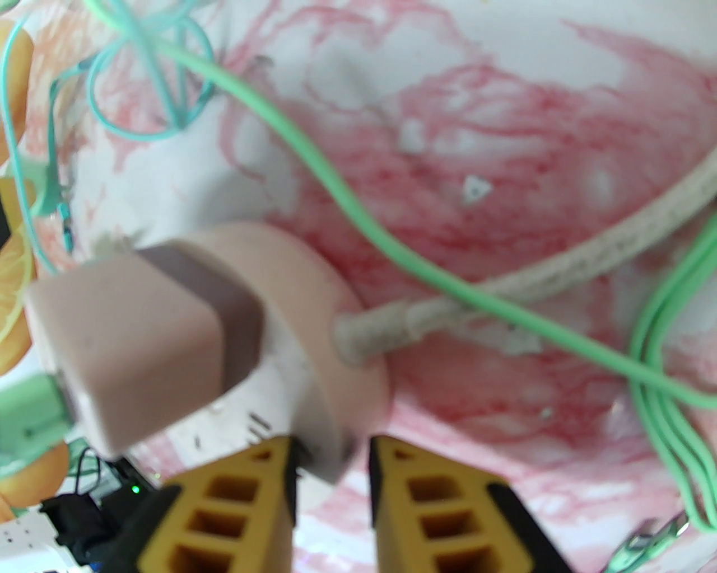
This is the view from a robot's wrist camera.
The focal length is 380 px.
What's the depth to the round socket at [313, 280], in cm? Answer in a sentence.
Answer:
From where the picture was taken, the round socket at [313, 280] is about 9.0 cm away.
distance from camera to the pink plug at [140, 336], in cm? Answer in a sentence.
Answer:
The distance from the camera to the pink plug at [140, 336] comes out to 5.7 cm.
How far is the surface at [497, 348] from where the picture was taken, in cm? Answer in a sentence.
Answer:
The distance between the lens and the surface at [497, 348] is 8.5 cm.
For the surface at [472, 43] and the surface at [228, 75], which is farther from the camera? Answer in a sentence.
Answer:
As for the surface at [472, 43] and the surface at [228, 75], the farther away is the surface at [228, 75].
Compare the depth of the surface at [120, 54] and the surface at [598, 385]. Which is farther? Answer in a sentence.
Answer:
Of the surface at [120, 54] and the surface at [598, 385], the camera is farther from the surface at [120, 54].
Is the surface at [502, 337] in excess of 20 cm from the lens?
Answer:
No
What's the z-distance of the surface at [379, 327] from the camera, in cm? Answer in a sentence.
Answer:
The estimated depth of the surface at [379, 327] from the camera is 8.4 cm.
